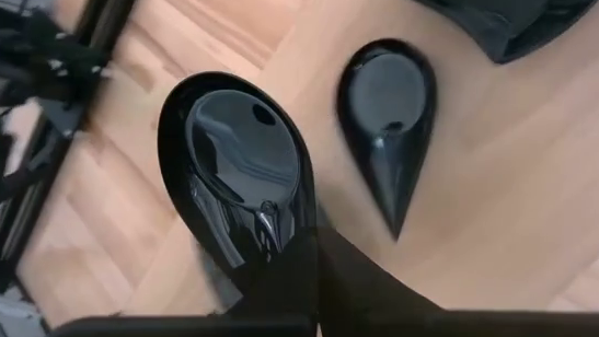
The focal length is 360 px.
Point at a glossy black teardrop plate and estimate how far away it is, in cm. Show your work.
Location: (387, 90)
Opposite edges: (343, 131), (428, 143)
Span in pixels = sqrt((428 - 343)^2 + (143 - 131)^2) = 86 px
Actual span ≈ 4.2 cm
Depth = focal length * actual span / span in pixels = 360 * 4.2 / 86 = 17.6 cm
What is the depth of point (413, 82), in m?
0.174
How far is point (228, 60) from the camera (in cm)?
41.9
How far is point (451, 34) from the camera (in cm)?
17.7
